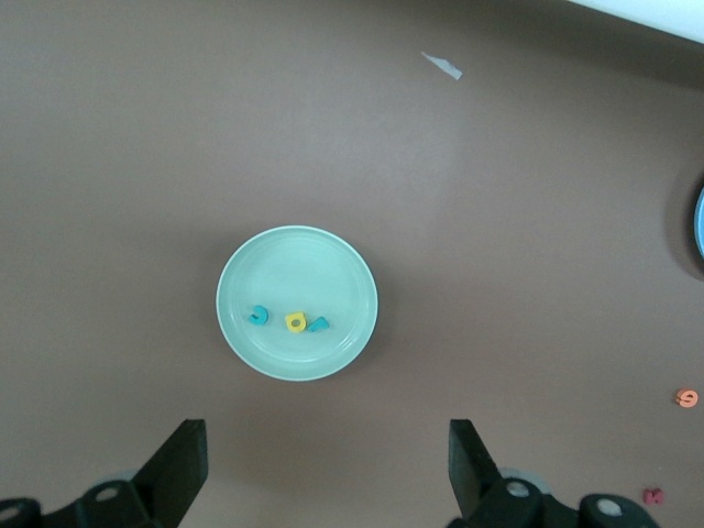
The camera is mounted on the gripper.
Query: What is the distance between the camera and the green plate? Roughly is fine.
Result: 538 mm
